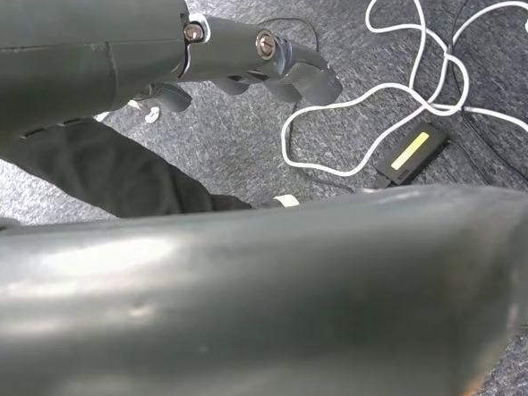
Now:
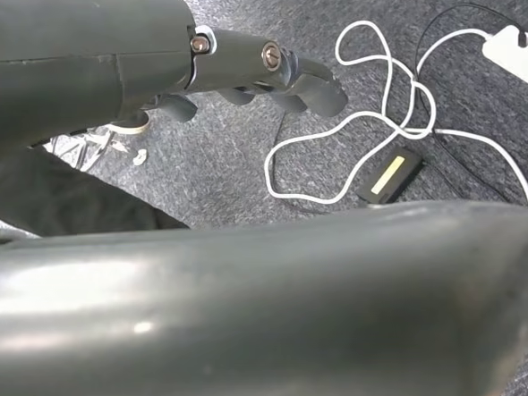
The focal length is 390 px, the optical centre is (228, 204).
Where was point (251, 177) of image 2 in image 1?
[267, 143]
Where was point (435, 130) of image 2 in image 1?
[464, 108]
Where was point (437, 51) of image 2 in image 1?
[475, 23]
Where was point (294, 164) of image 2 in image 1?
[312, 132]
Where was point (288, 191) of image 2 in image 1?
[304, 160]
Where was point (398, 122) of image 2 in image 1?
[426, 97]
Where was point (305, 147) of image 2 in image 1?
[325, 117]
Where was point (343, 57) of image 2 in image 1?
[373, 24]
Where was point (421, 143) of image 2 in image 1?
[447, 120]
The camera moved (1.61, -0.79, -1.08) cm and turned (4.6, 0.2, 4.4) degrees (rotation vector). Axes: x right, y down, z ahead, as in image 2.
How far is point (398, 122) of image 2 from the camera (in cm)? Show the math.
Same point in image 1: (426, 97)
Lens distortion: small
Corrected for the turn = (426, 97) rotated by (-4.6, -0.2, -4.4) degrees = (413, 116)
Shift in x = 413 − 398 = 15 px
Pixels from centre = 413 − 228 = 185 px
Depth = (focal length × move right − pixels from centre × move ahead) / shift = (390 × 1.61 − 185 × (-1.08)) / 15 = (627.9 − (-199.8)) / 15 = 827.7 / 15 = 55.2 cm
